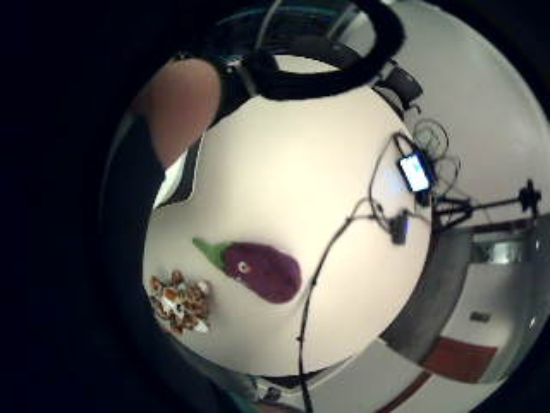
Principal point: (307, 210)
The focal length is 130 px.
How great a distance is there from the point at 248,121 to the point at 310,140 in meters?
0.152

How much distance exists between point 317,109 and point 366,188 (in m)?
0.257

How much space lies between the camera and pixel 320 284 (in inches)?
10.11

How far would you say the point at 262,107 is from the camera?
0.254 meters

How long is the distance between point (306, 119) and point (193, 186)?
29.7 centimetres

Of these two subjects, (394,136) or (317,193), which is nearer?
(317,193)

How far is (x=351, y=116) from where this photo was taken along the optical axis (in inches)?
13.02

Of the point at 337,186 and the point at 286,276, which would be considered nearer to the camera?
the point at 286,276

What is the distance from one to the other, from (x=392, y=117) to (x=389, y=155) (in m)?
0.244

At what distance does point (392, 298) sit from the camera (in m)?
0.326

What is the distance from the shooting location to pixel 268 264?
191 mm

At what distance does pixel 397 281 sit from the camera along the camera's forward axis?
33.3 cm

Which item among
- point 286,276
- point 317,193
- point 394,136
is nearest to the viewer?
point 286,276

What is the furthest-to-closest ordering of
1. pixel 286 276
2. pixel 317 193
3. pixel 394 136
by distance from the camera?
pixel 394 136, pixel 317 193, pixel 286 276

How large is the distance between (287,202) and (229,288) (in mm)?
210

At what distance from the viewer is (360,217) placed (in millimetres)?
295

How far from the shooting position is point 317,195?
0.273m

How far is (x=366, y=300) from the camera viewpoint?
29.3 centimetres

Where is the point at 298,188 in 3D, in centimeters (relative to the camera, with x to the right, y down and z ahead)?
(-1.9, -4.6, 26.2)

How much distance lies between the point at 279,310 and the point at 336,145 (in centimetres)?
40.5

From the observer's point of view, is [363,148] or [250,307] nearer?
[250,307]

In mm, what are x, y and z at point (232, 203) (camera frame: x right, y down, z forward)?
(-140, -13, 223)

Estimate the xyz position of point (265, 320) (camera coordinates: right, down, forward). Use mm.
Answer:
(-92, 240, 219)
